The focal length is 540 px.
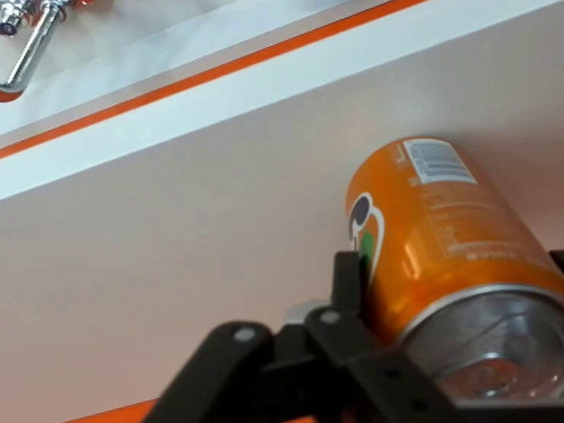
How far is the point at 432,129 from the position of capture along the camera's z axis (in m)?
0.201

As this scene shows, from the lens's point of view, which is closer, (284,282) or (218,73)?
(284,282)

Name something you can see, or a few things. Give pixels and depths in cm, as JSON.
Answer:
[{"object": "can", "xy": [447, 212], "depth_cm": 14.6}]

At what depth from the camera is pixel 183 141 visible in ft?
0.669

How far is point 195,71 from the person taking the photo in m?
0.664

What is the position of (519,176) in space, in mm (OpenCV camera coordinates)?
(102, -15, 222)

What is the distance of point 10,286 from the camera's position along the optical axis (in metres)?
0.272

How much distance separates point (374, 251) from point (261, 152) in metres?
0.072

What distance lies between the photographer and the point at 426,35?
0.178m

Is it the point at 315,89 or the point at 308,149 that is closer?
the point at 315,89

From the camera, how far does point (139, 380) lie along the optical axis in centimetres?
36.1

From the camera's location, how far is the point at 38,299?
0.280m

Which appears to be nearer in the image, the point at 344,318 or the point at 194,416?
the point at 194,416

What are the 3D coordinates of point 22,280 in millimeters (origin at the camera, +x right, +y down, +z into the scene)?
(-118, 32, 268)

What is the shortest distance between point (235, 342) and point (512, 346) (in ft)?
0.219

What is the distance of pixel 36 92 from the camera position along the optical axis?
0.770m

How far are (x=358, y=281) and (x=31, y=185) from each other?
5.61 inches

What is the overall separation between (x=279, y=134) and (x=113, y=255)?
0.103m
